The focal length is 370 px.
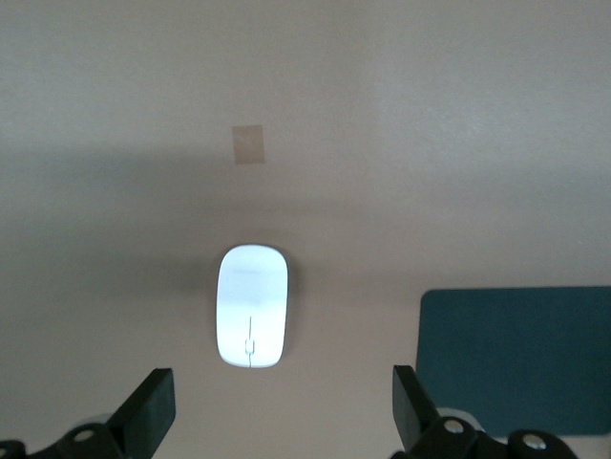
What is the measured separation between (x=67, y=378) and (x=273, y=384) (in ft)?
0.639

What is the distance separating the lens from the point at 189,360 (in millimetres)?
346

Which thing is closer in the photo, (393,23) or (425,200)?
(393,23)

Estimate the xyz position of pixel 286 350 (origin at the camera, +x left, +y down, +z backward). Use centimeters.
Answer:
(2.0, 10.9, -34.7)

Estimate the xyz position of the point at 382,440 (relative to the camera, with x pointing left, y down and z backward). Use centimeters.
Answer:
(-7.5, 21.0, -37.4)

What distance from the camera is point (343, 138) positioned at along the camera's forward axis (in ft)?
0.979

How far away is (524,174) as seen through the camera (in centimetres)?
31.0

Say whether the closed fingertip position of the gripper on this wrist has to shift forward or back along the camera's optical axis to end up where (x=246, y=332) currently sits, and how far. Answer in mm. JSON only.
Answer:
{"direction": "forward", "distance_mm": 160}

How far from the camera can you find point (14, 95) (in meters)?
0.283

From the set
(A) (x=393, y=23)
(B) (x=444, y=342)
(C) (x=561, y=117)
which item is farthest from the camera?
(B) (x=444, y=342)

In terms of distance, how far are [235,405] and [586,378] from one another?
34.6cm

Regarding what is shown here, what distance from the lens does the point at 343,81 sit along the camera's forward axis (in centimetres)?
28.7

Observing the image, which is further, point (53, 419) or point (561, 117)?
point (53, 419)

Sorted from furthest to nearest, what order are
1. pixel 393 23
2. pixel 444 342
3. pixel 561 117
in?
pixel 444 342
pixel 561 117
pixel 393 23

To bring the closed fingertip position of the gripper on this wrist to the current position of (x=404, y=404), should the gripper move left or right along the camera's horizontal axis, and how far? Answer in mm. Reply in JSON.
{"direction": "right", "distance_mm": 44}

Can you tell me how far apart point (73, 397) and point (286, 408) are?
0.674ft

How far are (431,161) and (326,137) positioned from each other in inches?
3.51

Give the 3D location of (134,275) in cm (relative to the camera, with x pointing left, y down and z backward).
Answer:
(15.3, 3.7, -32.3)

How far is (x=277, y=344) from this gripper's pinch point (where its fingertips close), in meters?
0.171

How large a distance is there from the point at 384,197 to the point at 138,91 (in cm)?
21.3

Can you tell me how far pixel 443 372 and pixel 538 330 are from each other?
0.098 meters

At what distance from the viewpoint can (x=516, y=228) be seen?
322 millimetres

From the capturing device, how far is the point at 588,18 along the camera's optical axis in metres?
0.281

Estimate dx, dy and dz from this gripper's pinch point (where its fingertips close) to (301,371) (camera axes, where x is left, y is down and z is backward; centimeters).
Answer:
(-0.3, 6.9, -18.8)

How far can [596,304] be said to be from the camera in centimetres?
34.2

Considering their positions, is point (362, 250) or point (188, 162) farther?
point (362, 250)

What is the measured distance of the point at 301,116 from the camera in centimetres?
29.3
